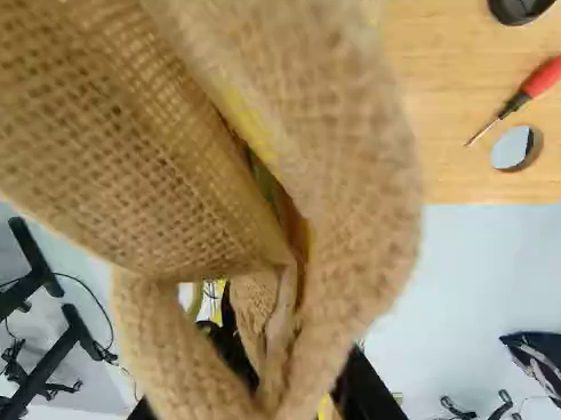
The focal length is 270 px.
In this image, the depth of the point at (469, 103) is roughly 0.45m.
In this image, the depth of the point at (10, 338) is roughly 1.96m.
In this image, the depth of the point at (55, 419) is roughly 2.57m.
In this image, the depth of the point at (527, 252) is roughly 1.40m.
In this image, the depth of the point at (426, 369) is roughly 1.86m.
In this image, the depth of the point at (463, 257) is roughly 1.43m.
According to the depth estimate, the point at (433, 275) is 1.49m from the camera.
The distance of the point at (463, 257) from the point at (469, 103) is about 1.23m.
